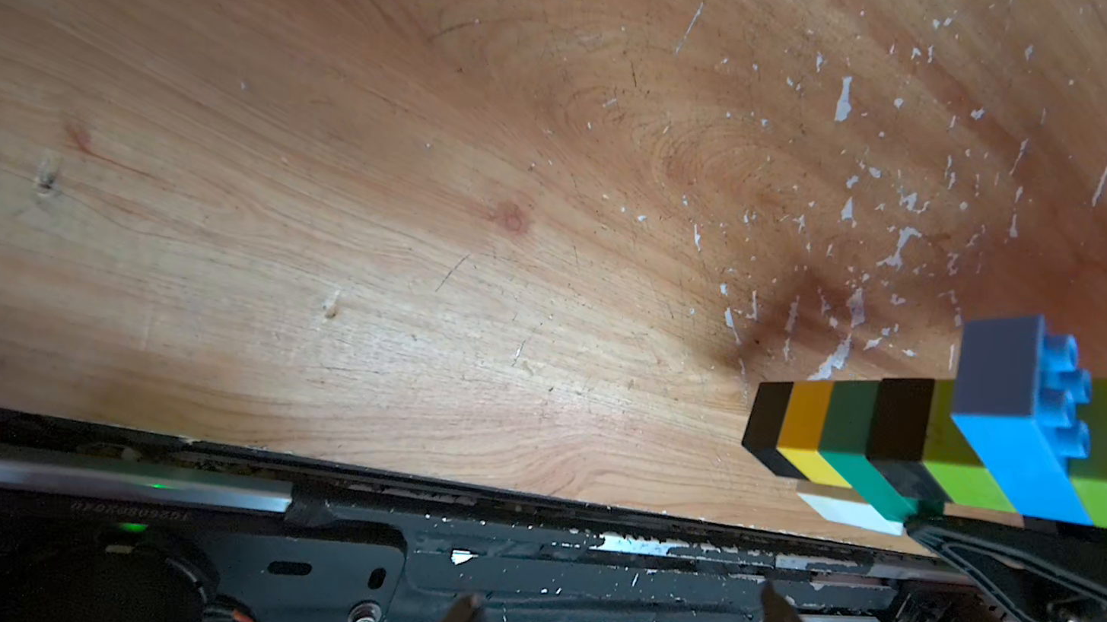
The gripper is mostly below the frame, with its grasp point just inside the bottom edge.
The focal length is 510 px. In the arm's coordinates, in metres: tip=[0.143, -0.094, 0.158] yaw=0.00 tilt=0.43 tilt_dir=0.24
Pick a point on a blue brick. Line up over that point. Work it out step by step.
Blue brick: pixel (1024, 386)
Spot straight below the gripper: (474, 336)
Gap right in the picture ~ 0.130 m
Gap up in the picture ~ 0.014 m, ignoring height (the point only appears below the landing spot because of the viewpoint)
Picture right, in the arm's axes = (cos(yaw), sin(yaw)) = (cos(0.00), sin(0.00)) = (1.000, 0.000)
Picture up, in the arm's axes = (-sin(yaw), cos(yaw)) = (0.000, 1.000)
Move = gap right * picture right + gap up * picture up = 0.130 * (1.000, 0.000) + 0.014 * (0.000, 1.000) = (0.130, 0.014) m
Target = tip + move = (0.143, -0.094) + (0.130, 0.014) = (0.273, -0.080) m
Distance to move = sqrt(0.130**2 + 0.014**2) = 0.131 m
Lined up before moving (within 0.02 m)? 0.131 >= 0.02, so no
